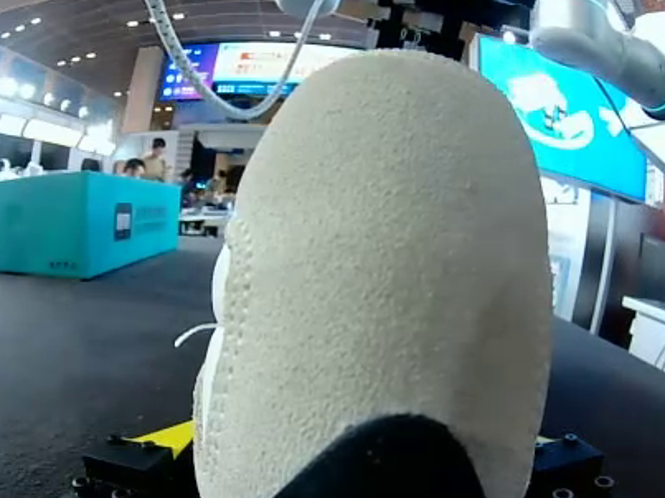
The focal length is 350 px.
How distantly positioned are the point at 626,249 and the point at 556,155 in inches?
28.76

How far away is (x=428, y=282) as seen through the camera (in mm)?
51

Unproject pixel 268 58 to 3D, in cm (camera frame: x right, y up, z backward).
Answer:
(-130.1, 386.5, -621.5)

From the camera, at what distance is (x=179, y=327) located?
0.262m

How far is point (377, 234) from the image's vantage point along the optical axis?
0.173 feet

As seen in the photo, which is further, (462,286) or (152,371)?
(152,371)

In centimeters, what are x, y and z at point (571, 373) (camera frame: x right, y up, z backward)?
(19.8, -9.7, -22.5)

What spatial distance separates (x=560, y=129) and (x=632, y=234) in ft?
2.468

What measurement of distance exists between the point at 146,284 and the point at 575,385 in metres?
0.458

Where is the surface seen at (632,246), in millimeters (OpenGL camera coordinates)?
(1667, 76, -1418)

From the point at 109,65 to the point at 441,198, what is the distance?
788.2 cm

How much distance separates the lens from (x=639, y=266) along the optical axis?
1.398 metres

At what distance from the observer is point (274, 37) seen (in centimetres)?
607.1

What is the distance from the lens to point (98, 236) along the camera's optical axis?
394mm

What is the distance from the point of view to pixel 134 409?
5.51 inches

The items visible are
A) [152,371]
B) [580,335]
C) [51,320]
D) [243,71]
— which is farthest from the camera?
[243,71]

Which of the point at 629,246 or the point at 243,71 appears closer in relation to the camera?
the point at 629,246

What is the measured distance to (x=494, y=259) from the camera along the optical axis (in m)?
0.052

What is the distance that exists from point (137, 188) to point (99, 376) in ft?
1.391

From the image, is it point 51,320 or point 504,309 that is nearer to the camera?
point 504,309

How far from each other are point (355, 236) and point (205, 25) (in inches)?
291.79

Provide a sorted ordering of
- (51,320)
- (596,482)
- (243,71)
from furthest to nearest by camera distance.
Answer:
1. (243,71)
2. (51,320)
3. (596,482)

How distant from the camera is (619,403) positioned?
169 millimetres
